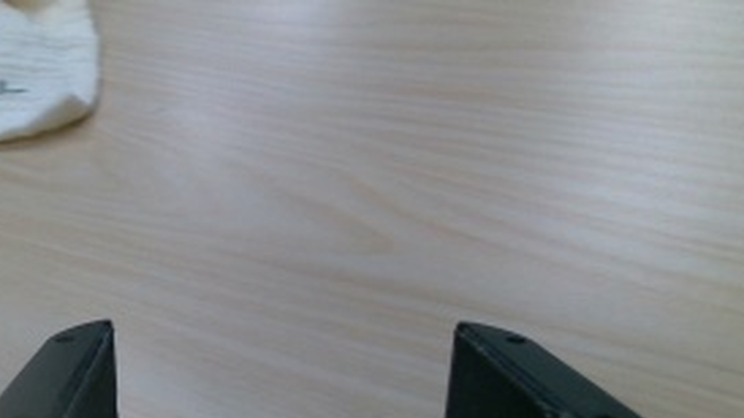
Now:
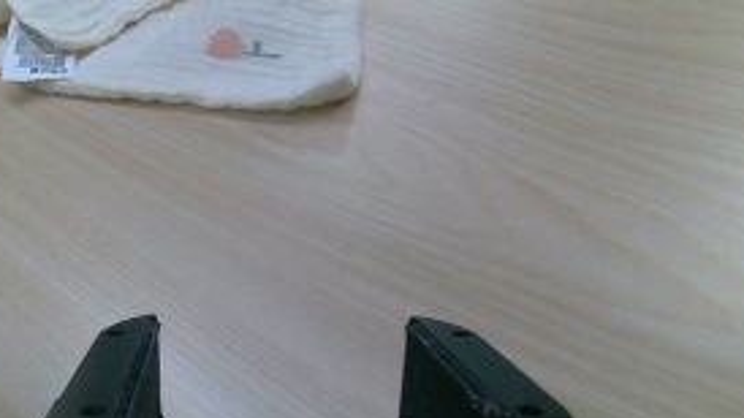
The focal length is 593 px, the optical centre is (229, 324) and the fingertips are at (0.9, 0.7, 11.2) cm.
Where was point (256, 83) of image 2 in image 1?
out of view
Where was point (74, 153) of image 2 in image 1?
out of view
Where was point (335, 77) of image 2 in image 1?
[61, 100]
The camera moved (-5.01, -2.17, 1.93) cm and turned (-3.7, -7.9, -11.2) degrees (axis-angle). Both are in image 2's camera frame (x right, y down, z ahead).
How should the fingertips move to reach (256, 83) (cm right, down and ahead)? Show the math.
Match in image 1: out of view, so can't triangulate
Estimated depth ≈ 22.5 cm
Right of the camera = (x - centre x) · depth / focal length = (256 - 229) · 22.5 / 593 = 1.0 cm
Down from the camera = (y - centre y) · depth / focal length = (83 - 324) · 22.5 / 593 = -9.1 cm
From the fingertips = (right, down, depth) - fingertips = (1.0, -9.1, 22.5) - (0.9, 0.7, 11.2) = (0.1, -9.8, 11.3) cm
Would closing now pinch that exact spot? no
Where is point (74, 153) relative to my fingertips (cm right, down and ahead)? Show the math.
Match in image 1: out of view, so can't triangulate
Estimated depth ≈ 21.6 cm
Right of the camera = (x - centre x) · depth / focal length = (74 - 229) · 21.6 / 593 = -5.6 cm
Down from the camera = (y - centre y) · depth / focal length = (153 - 324) · 21.6 / 593 = -6.2 cm
From the fingertips = (right, down, depth) - fingertips = (-5.6, -6.2, 21.6) - (0.9, 0.7, 11.2) = (-6.5, -6.9, 10.4) cm
Would closing now pinch that exact spot? no
